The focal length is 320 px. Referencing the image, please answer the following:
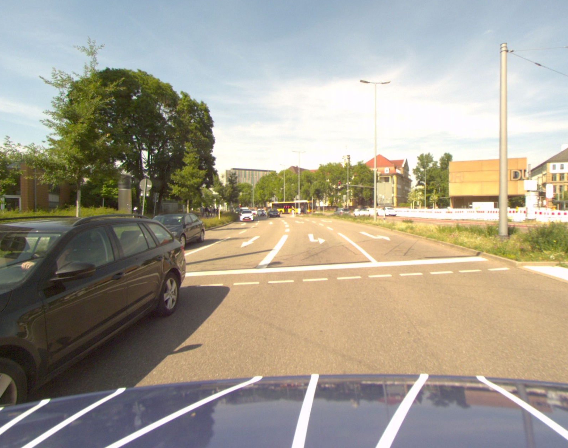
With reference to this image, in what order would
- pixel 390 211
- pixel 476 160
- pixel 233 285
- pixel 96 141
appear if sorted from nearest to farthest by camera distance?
pixel 233 285 < pixel 96 141 < pixel 476 160 < pixel 390 211

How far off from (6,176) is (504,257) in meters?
27.0

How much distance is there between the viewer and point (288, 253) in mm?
11601

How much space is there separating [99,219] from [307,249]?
17.5 metres

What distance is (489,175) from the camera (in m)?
39.4

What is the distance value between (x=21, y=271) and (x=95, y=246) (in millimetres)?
852

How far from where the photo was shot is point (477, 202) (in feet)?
134

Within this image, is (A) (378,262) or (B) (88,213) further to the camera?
(B) (88,213)

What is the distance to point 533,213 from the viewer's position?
23.3 metres

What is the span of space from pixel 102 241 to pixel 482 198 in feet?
163

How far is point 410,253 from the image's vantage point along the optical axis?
10.3 meters

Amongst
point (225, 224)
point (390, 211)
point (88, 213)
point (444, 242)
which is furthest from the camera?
point (390, 211)

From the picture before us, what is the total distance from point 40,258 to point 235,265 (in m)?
6.43

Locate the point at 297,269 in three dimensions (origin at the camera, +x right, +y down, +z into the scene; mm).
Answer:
(430, 1203, 8647)

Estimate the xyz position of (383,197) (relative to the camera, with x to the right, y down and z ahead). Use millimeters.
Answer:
(7927, -2075, 24504)

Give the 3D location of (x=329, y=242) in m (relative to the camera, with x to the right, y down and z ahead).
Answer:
(2.11, 0.83, 14.21)

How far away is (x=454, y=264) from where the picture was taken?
8281mm

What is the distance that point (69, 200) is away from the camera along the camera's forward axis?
4010 cm

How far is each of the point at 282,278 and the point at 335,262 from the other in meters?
2.32

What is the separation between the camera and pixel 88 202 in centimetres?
4351

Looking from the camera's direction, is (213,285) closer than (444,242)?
Yes

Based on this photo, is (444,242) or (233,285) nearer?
(233,285)

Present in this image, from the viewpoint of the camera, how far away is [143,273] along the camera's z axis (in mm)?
4236
